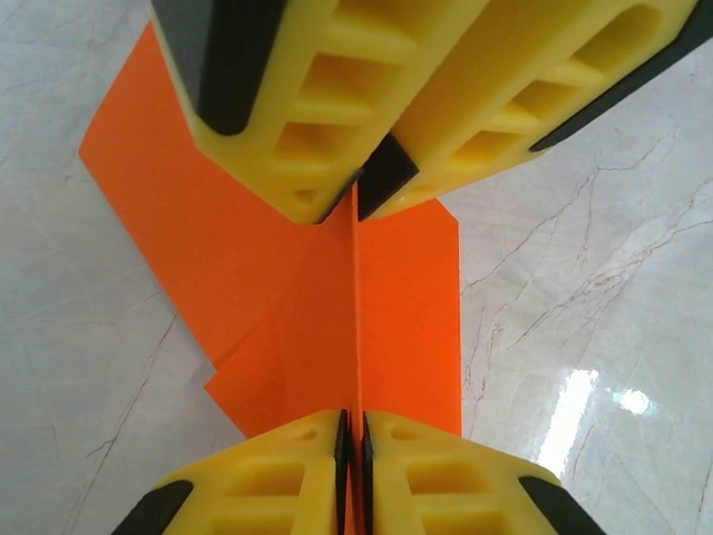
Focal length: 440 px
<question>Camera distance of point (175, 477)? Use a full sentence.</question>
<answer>The estimated depth of point (175, 477) from the camera is 2.6 inches.</answer>
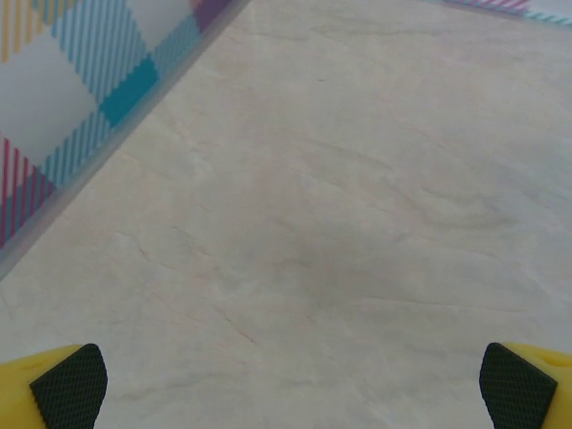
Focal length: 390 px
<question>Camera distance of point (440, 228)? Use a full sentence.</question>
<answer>The estimated depth of point (440, 228) from the camera is 11.0 inches.</answer>
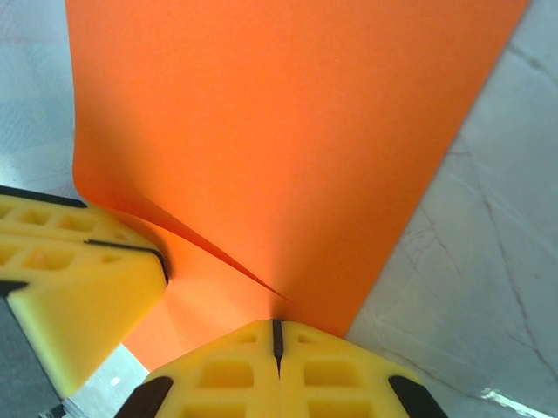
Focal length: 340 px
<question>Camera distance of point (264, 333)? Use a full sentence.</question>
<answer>The estimated depth of point (264, 333) from the camera is 3.2 inches.</answer>
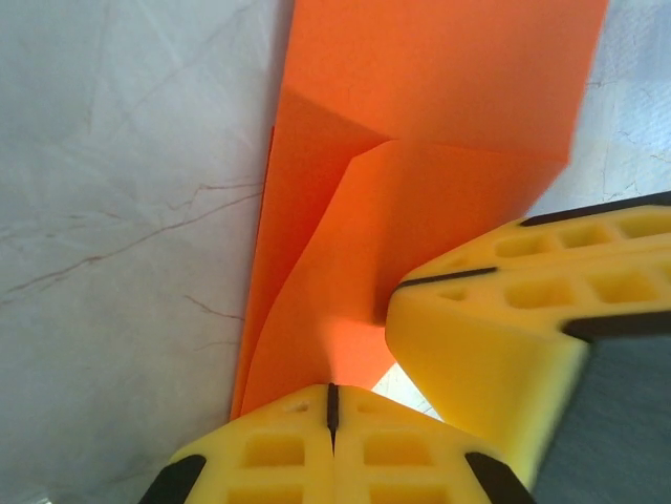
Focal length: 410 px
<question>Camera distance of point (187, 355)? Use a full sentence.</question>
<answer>The estimated depth of point (187, 355) from the camera is 2.6 inches.</answer>
